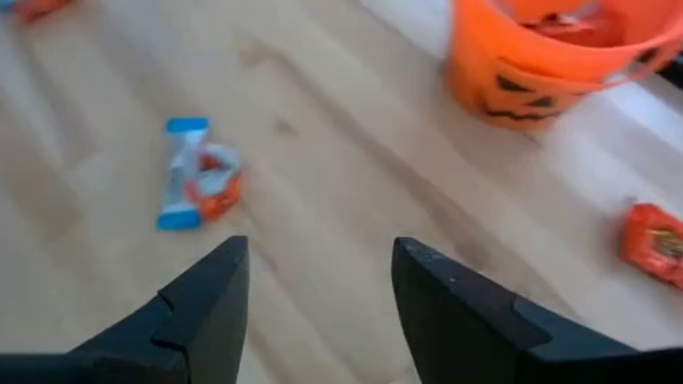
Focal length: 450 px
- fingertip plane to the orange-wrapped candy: 17.5 centimeters
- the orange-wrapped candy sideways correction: right 25.0 centimeters
